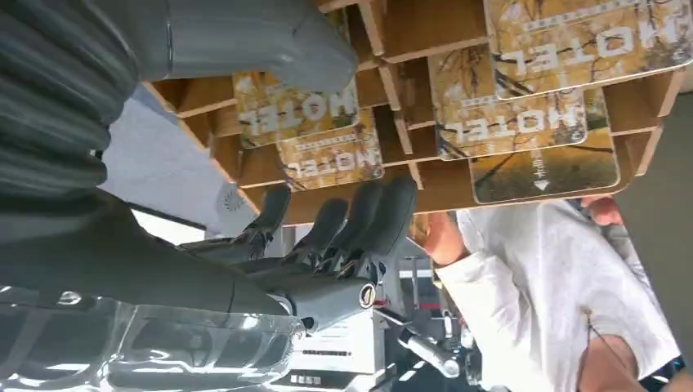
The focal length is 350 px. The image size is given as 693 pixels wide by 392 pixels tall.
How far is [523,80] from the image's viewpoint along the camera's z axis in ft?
0.360

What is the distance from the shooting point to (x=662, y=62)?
0.322 feet

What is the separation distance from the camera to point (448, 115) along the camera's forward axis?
5.37 inches

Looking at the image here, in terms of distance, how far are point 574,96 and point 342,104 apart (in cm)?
8.0

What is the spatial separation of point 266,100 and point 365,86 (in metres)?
0.041

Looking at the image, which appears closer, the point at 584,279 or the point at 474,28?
the point at 474,28

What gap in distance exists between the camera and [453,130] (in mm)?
136

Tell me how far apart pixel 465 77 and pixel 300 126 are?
0.065 m

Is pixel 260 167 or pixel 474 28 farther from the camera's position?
pixel 260 167

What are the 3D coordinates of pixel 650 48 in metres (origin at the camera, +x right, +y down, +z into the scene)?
(0.086, -0.042, 0.099)

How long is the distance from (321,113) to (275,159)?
0.062m

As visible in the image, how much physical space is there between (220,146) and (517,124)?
138 millimetres

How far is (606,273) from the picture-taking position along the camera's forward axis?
2.413 ft

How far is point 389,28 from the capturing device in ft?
0.417

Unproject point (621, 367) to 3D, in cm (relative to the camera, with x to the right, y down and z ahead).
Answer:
(52.1, 32.1, 66.4)

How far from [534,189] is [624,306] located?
798 millimetres

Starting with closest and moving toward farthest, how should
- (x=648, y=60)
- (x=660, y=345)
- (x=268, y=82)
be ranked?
(x=648, y=60), (x=268, y=82), (x=660, y=345)

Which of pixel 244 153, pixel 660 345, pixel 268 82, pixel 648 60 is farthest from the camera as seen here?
pixel 660 345

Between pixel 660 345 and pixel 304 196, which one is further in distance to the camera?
pixel 660 345

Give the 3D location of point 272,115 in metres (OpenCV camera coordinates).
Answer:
(-0.029, -0.033, 0.139)

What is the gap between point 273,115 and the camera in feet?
0.454

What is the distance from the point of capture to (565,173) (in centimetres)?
13.4

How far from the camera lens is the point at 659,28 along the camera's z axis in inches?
3.86
